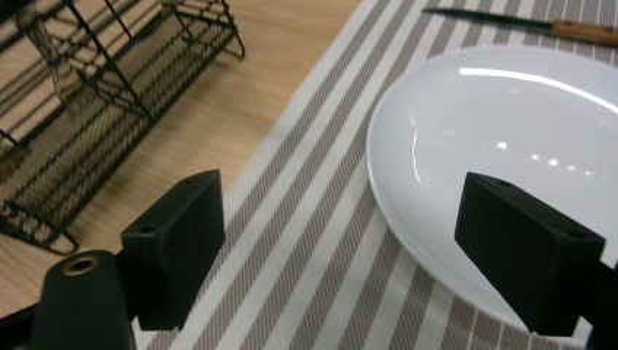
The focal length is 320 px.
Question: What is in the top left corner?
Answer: It is a black wire rack.

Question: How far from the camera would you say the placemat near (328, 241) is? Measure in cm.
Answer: 19.0 centimeters.

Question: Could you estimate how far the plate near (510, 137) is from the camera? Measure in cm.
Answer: 21.4 centimeters.

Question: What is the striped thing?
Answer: It is a grey and white placemat or cloth.

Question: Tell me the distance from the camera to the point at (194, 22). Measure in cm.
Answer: 31.2 centimeters.

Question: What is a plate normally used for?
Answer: It is used for holding or serving food.

